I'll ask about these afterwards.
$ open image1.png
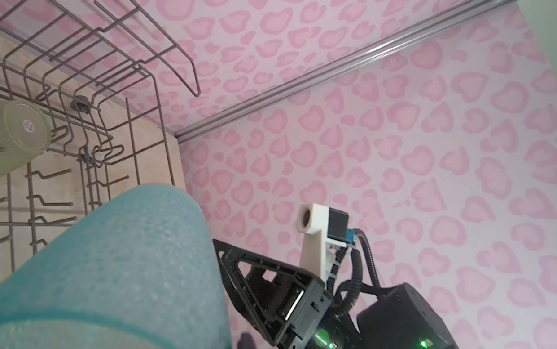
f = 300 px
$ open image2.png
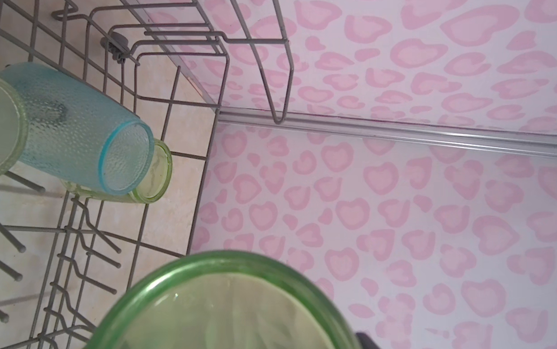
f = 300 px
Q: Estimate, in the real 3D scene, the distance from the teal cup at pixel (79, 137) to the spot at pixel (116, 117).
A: around 2.9 cm
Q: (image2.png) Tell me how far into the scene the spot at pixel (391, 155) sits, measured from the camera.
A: around 74.1 cm
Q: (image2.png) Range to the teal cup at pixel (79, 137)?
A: around 19.3 cm
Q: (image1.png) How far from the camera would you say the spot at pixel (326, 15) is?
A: around 70.6 cm
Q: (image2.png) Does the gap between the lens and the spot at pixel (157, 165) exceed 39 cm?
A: no
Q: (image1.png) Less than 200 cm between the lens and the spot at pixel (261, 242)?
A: yes
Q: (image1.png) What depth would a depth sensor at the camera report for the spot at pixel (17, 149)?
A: around 26.3 cm
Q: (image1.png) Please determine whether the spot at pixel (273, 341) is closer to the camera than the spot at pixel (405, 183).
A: yes
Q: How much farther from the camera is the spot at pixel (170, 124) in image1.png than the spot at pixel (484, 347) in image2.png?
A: 22.9 cm
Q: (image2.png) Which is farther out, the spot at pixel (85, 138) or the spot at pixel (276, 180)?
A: the spot at pixel (276, 180)
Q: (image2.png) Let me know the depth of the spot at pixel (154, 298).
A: around 7.3 cm
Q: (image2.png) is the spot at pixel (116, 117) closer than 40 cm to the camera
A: yes
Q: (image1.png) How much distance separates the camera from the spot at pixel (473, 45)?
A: around 83.9 cm
